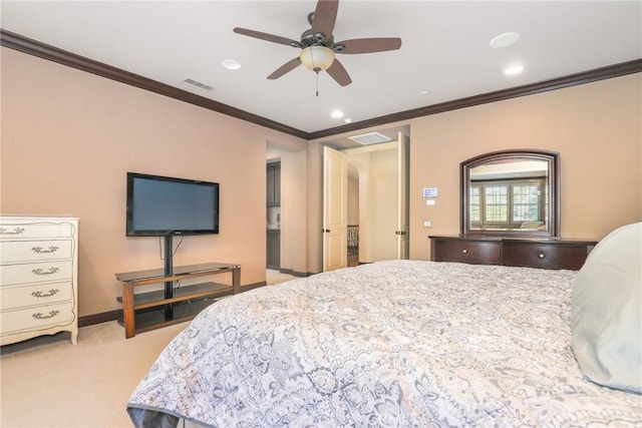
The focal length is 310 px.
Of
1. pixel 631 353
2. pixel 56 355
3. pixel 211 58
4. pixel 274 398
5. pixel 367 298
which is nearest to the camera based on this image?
pixel 631 353

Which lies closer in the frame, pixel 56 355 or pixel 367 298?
pixel 367 298

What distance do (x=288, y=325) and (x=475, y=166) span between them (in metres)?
3.85

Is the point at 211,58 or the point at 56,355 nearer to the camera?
the point at 56,355

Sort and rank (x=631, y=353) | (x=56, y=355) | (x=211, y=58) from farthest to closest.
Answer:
(x=211, y=58)
(x=56, y=355)
(x=631, y=353)

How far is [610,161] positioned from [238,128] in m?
4.66

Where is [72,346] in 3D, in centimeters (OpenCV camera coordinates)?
(-217, 116, 270)

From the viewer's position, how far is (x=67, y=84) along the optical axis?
3117 mm

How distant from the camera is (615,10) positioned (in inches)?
94.7

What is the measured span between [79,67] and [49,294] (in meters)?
2.27

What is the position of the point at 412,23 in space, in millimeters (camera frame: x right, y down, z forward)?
(768, -1595, 2584)

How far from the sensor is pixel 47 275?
8.51ft

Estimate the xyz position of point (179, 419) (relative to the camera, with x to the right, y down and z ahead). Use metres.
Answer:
(-0.64, 0.93, 1.39)

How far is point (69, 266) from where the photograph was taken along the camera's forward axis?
2.70 metres

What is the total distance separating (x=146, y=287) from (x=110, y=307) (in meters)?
0.41

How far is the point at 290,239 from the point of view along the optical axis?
20.6 feet

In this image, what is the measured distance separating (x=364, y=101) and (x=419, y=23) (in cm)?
173

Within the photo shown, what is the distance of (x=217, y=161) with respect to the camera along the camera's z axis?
14.5ft

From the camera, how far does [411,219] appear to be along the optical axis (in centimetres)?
461

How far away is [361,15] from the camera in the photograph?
8.15 feet

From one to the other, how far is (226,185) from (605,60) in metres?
4.67

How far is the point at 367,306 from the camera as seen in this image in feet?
4.31

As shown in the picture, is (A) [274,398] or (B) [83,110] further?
(B) [83,110]
